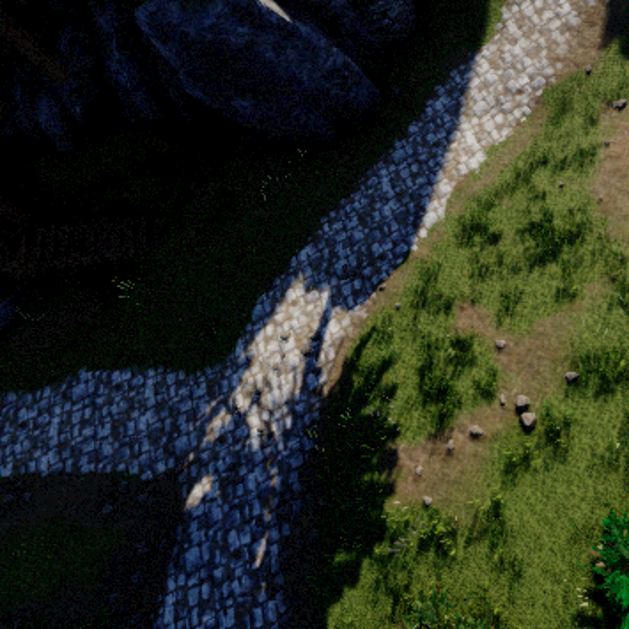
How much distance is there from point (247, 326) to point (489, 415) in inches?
292

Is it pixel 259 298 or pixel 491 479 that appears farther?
pixel 259 298

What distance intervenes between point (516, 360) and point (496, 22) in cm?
1092

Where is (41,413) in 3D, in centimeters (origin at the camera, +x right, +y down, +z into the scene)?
(-746, 266, 1785)

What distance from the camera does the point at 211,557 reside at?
1408cm

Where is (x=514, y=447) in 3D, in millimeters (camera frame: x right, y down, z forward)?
(4183, 2715, 11503)

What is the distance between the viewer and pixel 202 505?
14.8 meters

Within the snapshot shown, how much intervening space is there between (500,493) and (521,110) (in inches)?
400

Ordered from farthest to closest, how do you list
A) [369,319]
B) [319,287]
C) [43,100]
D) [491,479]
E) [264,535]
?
[43,100]
[319,287]
[369,319]
[264,535]
[491,479]

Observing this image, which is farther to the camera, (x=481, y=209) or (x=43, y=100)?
(x=43, y=100)

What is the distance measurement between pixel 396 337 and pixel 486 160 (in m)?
5.59

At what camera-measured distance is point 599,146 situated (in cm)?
1324

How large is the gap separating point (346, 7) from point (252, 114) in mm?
4377

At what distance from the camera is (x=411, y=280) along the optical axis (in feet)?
47.4

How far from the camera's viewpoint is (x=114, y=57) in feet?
58.4

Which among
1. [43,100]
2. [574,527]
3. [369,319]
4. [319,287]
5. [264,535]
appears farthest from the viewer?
[43,100]

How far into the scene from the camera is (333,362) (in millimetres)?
14597

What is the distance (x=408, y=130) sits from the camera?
660 inches

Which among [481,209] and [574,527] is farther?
[481,209]

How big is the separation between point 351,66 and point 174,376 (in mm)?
10299

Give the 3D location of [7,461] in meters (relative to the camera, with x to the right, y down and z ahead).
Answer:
(-8.07, 3.84, 17.45)

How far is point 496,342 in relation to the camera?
1252 cm

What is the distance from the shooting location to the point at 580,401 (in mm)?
11169
